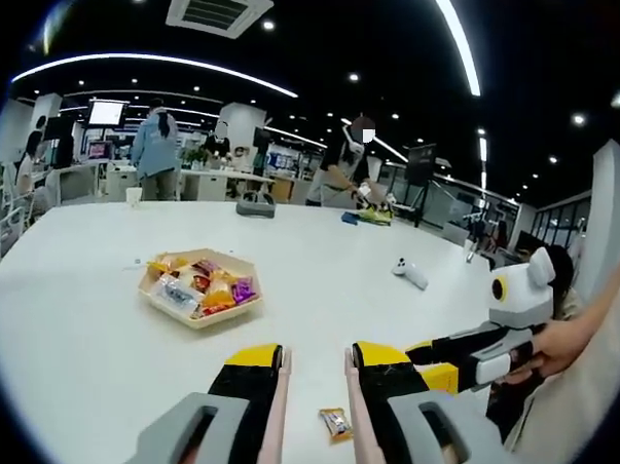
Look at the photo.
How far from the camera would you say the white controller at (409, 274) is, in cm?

Close to 56.7 cm.

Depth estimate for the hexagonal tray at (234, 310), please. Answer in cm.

Roughly 27.1 cm.

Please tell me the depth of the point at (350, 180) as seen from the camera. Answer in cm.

About 166.4 cm.

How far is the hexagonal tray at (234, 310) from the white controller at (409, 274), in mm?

Straight line: 489 mm.

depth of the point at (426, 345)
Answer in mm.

I'd estimate 197 mm.

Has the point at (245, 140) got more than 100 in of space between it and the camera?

Yep.

